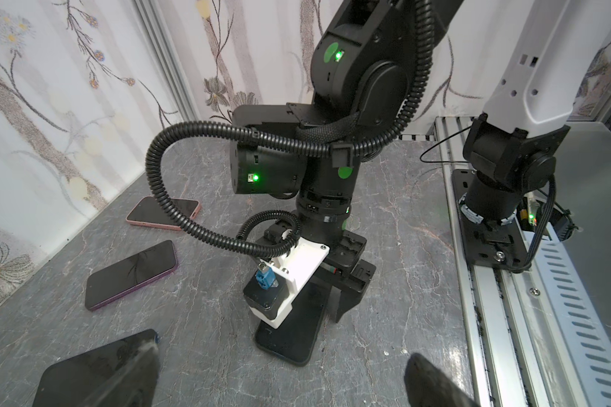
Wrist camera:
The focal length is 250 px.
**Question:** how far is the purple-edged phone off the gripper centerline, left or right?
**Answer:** Left by 240 mm.

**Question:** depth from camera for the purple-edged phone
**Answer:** 423 mm.

